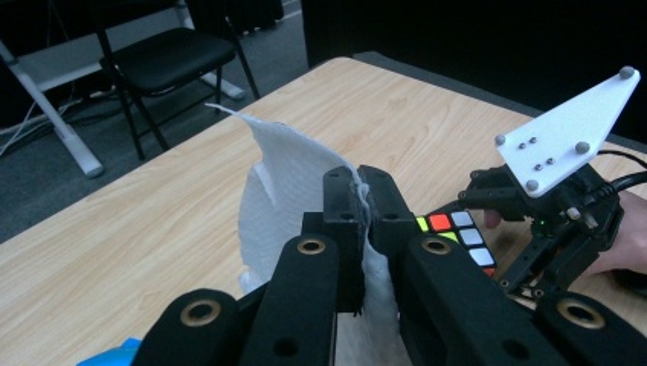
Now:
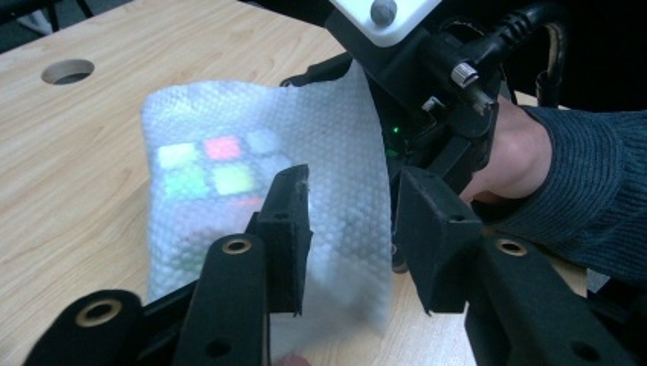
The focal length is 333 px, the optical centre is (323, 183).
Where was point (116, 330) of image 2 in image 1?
on the gripper
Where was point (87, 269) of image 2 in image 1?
hidden
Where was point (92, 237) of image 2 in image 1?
hidden
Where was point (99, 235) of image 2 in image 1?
hidden
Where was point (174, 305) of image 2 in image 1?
on the gripper
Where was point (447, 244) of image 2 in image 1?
on the gripper
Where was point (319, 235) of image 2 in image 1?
hidden
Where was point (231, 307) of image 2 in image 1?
on the gripper
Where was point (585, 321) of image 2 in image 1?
on the gripper
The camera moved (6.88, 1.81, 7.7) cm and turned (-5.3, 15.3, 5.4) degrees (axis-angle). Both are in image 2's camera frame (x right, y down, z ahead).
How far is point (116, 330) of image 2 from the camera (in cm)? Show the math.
In image 1: it moves with the camera, so can't triangulate
Estimated depth ≈ 5.2 cm
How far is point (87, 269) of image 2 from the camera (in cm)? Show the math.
In image 1: hidden, so can't triangulate
Estimated depth ≈ 21.8 cm
